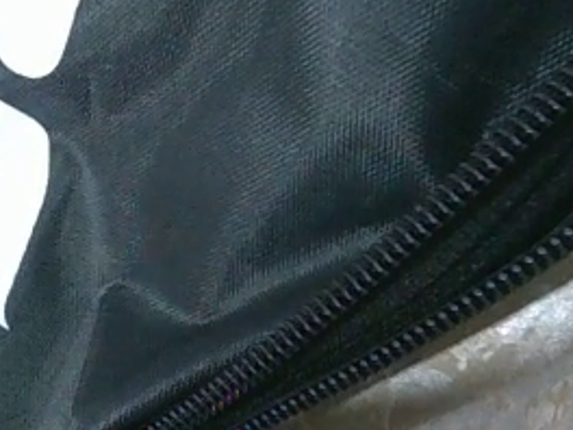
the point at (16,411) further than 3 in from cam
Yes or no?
yes

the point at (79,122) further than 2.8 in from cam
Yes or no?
yes

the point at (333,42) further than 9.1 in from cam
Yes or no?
no

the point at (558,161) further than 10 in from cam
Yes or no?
no

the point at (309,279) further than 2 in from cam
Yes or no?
yes

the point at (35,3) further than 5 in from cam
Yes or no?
yes

